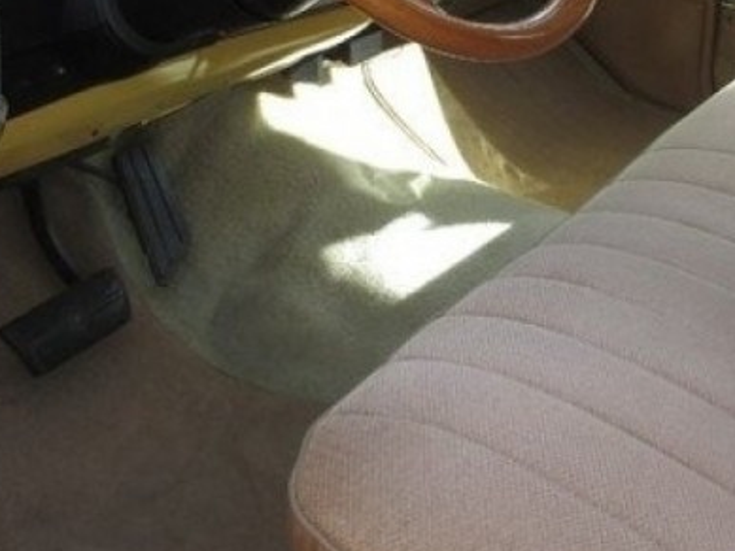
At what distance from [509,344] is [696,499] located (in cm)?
26

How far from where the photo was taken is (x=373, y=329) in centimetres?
232

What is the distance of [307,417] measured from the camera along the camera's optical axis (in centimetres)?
217

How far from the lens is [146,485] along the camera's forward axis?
206 centimetres

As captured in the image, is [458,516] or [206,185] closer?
[458,516]

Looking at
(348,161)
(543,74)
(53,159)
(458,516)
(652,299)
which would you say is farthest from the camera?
(543,74)

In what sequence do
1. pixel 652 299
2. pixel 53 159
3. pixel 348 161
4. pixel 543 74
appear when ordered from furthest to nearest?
1. pixel 543 74
2. pixel 348 161
3. pixel 53 159
4. pixel 652 299

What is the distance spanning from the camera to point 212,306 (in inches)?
91.3

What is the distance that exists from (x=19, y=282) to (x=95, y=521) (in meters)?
0.42

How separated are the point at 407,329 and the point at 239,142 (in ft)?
1.53

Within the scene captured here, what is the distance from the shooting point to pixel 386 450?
1.24m

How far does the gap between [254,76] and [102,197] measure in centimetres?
31

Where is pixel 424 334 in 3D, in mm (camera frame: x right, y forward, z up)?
(56, 1404, -57)

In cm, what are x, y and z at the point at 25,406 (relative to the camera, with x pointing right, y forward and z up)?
(-48, 212, -18)

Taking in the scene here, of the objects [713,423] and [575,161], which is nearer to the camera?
[713,423]

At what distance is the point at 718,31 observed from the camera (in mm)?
2979

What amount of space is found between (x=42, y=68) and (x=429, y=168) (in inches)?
39.0

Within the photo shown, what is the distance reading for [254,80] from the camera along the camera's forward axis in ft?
8.28

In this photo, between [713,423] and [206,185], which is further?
[206,185]

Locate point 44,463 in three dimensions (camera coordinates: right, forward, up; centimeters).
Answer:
(-44, 207, -25)

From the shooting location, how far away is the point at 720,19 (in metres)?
2.97

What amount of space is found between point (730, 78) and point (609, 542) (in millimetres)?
2083

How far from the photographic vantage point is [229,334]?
229 cm
